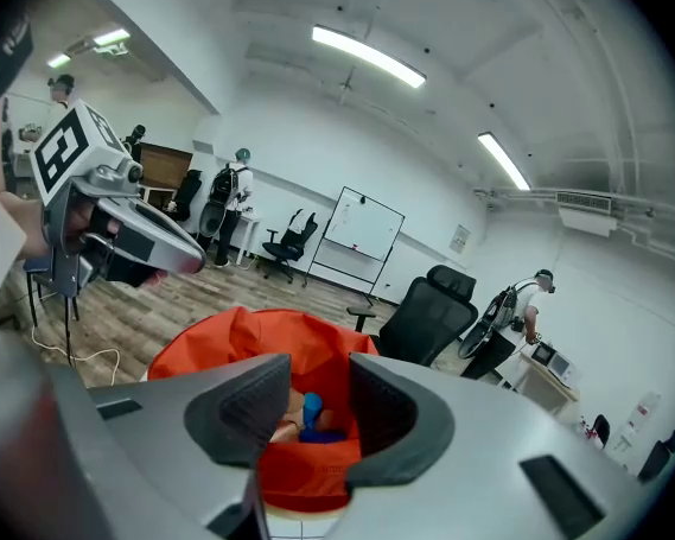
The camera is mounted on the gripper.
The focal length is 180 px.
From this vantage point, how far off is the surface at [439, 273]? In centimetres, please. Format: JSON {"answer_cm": 120.1}
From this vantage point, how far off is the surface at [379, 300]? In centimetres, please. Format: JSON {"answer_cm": 373.2}
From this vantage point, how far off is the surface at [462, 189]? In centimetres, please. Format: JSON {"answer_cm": 322.8}
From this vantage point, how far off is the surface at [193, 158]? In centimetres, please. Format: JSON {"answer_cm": 215.0}
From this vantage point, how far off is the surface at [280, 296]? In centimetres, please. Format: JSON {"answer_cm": 224.3}
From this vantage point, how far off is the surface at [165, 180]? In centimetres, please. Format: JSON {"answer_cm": 197.6}
